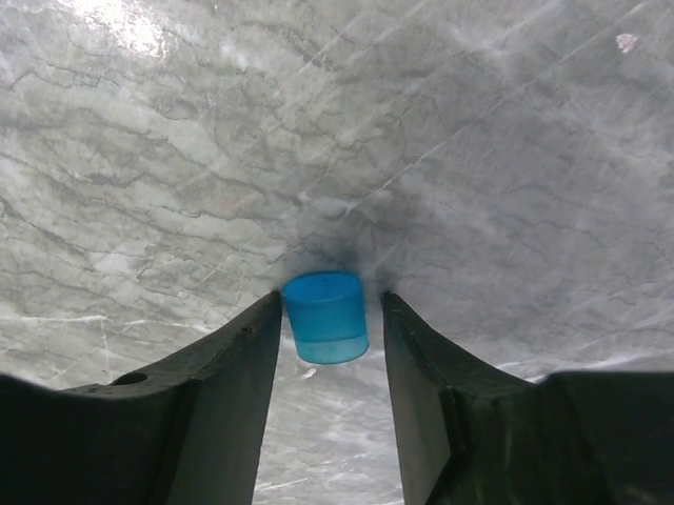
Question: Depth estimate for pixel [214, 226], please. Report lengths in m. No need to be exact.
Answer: It's about 0.13 m away.

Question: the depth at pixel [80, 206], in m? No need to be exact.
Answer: It's about 0.13 m away.

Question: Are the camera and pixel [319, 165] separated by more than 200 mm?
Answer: no

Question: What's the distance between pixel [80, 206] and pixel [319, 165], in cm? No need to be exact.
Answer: That's roughly 8 cm.

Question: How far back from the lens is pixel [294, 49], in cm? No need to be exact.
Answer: Roughly 10 cm from the viewpoint.

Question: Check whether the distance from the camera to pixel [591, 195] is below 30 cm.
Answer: yes

